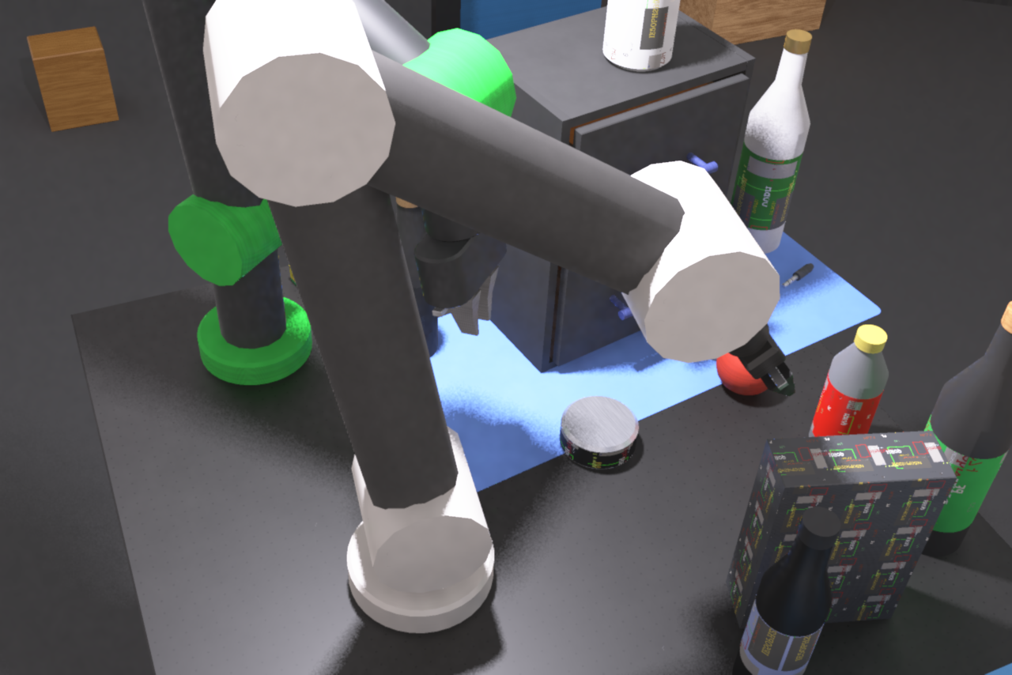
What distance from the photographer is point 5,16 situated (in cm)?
374.9

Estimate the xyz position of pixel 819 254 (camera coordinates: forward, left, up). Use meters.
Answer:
(2.971, -0.822, 0.219)

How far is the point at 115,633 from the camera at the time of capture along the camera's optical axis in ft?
6.728

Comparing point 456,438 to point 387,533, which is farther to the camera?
point 456,438

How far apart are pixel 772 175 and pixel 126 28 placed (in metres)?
2.894

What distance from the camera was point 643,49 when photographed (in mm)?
1162

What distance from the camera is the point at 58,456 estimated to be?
7.724 ft

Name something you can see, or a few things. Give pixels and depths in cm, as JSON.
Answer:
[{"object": "plug", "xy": [798, 274], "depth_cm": 147.8}, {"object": "bottle", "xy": [791, 602], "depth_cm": 93.1}]

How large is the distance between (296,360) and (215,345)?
9.3 centimetres

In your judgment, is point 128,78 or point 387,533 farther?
point 128,78

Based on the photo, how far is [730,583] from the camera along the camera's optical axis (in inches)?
43.71

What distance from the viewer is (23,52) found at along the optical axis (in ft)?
11.736

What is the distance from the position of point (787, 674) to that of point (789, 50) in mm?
739

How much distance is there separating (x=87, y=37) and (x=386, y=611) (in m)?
2.631

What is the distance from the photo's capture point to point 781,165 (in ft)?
4.690

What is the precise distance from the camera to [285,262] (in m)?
2.857

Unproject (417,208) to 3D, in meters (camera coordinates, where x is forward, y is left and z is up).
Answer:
(1.214, 0.094, 0.138)

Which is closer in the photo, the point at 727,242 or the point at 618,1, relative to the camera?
the point at 727,242
